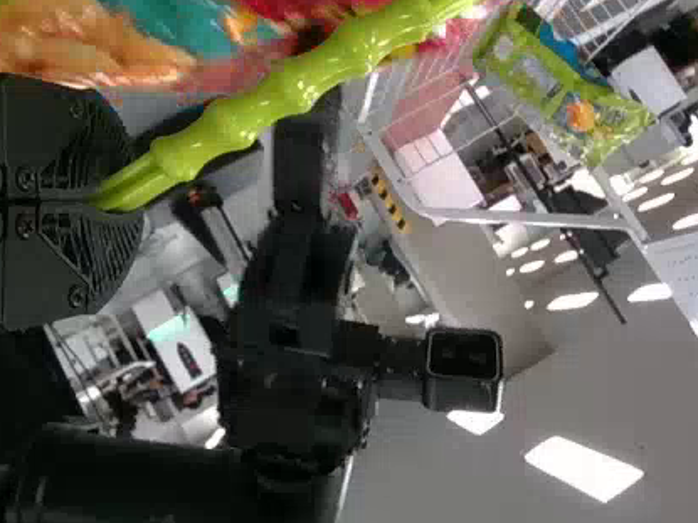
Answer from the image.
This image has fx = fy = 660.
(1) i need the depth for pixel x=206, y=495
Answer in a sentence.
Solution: The camera is 42.6 centimeters from pixel x=206, y=495.
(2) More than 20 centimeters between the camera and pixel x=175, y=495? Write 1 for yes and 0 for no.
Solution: 1
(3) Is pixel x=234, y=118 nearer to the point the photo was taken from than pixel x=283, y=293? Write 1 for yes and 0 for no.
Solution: 1
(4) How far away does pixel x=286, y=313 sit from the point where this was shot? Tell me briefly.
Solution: About 32.6 centimeters from the camera.
